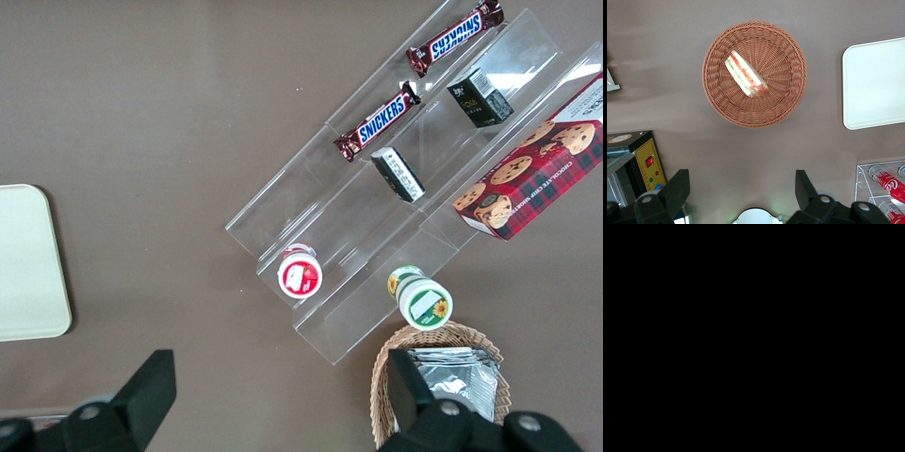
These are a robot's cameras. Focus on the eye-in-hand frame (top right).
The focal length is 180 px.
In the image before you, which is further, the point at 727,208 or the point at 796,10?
the point at 727,208

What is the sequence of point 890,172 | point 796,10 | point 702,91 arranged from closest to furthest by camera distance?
1. point 796,10
2. point 702,91
3. point 890,172

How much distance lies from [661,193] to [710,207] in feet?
2.195

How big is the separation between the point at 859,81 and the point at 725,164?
0.519 metres

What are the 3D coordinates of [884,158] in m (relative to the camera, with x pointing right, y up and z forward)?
(0.455, -0.157, 0.641)

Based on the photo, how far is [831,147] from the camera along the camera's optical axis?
626 millimetres

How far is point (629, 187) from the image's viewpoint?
0.505 meters

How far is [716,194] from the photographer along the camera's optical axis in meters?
0.677

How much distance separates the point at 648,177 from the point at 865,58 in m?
0.759

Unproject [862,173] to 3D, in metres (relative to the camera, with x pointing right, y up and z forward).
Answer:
(0.381, -0.216, 0.654)

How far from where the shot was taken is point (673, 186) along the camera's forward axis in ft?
0.397

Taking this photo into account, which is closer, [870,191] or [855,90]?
[855,90]

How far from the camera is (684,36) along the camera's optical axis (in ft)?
1.703

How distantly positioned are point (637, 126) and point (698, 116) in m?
0.208

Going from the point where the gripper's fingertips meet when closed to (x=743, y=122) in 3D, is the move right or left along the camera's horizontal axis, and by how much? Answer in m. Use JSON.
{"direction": "left", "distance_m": 0.030}

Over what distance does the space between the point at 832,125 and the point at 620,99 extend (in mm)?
690

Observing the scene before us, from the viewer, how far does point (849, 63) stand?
0.544 metres

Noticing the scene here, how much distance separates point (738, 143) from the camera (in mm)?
617

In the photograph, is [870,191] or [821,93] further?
[870,191]

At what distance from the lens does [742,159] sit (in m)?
0.636

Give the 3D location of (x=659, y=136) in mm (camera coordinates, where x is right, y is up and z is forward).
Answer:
(-333, -74, 608)

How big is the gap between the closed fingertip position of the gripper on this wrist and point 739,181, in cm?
53.6

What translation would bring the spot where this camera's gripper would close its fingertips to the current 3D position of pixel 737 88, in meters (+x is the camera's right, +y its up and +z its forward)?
(-0.047, 0.132, 0.389)

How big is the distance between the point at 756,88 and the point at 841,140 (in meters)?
0.377

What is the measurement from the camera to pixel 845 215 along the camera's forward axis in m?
0.098

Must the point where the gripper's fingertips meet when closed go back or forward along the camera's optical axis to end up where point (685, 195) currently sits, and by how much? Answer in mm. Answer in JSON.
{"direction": "back", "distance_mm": 23}

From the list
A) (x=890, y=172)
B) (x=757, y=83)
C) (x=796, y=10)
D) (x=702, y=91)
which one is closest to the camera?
(x=757, y=83)
